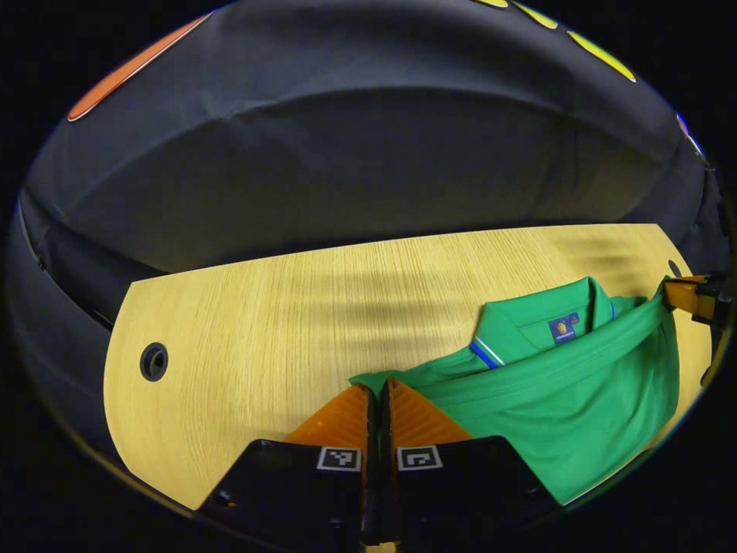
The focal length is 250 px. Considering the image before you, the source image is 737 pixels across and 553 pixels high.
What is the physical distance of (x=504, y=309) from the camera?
19.6 cm

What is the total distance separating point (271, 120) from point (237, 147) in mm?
34

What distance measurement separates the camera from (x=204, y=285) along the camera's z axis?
0.863 feet

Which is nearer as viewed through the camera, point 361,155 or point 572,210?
point 361,155

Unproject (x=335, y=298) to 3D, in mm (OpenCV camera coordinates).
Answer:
(-34, 25, 243)

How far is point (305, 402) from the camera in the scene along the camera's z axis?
0.574 ft

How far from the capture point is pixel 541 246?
25.4 centimetres

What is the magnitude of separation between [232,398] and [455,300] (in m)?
0.241

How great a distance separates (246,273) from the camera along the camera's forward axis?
26.8 centimetres

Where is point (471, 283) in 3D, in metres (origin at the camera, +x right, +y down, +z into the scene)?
(0.108, 0.008, 0.241)

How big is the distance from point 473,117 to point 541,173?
0.099 metres

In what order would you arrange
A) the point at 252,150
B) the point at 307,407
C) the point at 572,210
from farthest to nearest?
1. the point at 572,210
2. the point at 307,407
3. the point at 252,150

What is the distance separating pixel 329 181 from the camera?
17.5cm

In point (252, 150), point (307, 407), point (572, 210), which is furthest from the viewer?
point (572, 210)

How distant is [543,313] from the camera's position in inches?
7.42

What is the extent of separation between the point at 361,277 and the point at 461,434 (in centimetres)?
19.9

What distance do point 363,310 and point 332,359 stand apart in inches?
2.40

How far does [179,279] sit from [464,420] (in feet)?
1.238

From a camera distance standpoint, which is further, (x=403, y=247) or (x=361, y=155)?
(x=403, y=247)

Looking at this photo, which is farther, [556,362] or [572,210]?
[572,210]

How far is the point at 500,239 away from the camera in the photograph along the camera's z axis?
26.5cm

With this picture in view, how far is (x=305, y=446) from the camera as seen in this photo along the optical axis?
0.208 feet

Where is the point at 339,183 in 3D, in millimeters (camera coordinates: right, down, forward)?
(-23, -82, 177)
